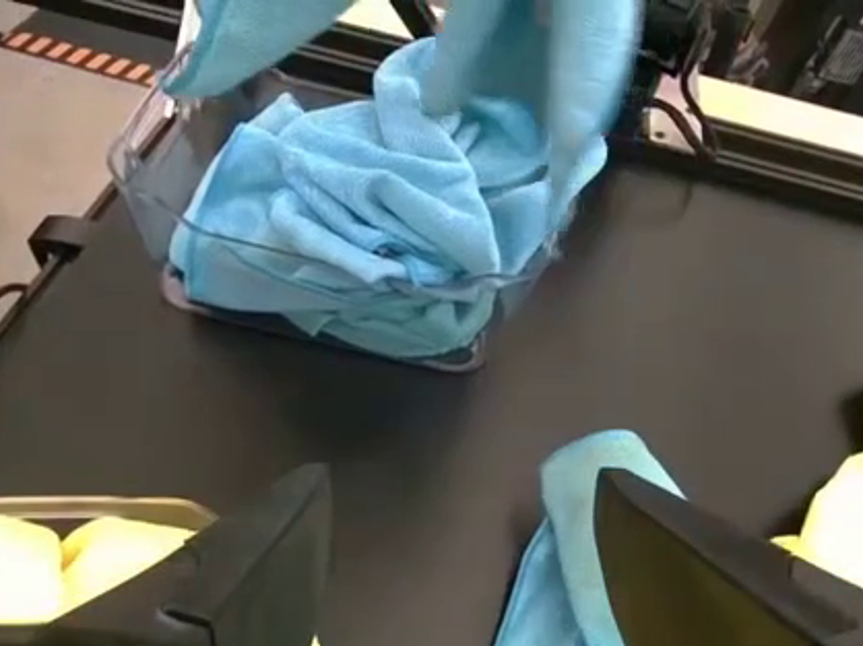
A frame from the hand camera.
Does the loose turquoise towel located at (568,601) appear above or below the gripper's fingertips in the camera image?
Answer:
The loose turquoise towel located at (568,601) appears below the gripper's fingertips in the camera image.
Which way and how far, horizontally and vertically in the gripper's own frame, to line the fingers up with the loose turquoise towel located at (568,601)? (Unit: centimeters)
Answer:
Shift 7.1 centimeters right and 16.9 centimeters down.
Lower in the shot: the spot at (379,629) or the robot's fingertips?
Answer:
In the shot, the spot at (379,629) appears lower than the robot's fingertips.
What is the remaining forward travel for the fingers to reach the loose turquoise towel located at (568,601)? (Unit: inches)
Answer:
7.1 inches along the approach axis.
